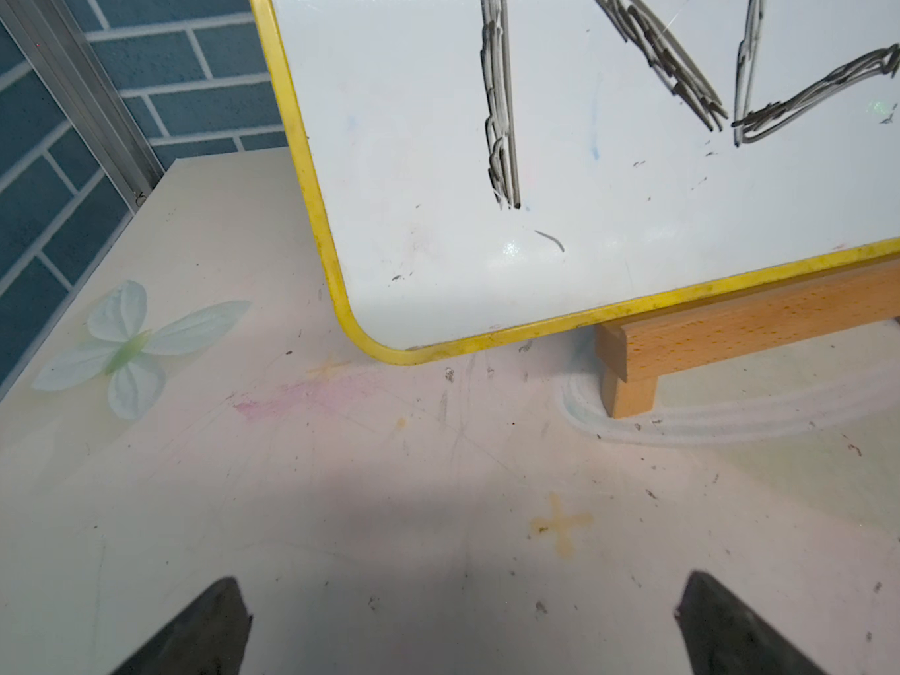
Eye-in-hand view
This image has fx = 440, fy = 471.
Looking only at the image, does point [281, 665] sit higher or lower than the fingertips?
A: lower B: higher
A
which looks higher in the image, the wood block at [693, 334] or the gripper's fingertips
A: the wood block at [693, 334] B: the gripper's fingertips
A
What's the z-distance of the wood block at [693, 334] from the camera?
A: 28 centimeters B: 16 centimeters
B
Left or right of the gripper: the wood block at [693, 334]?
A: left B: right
B
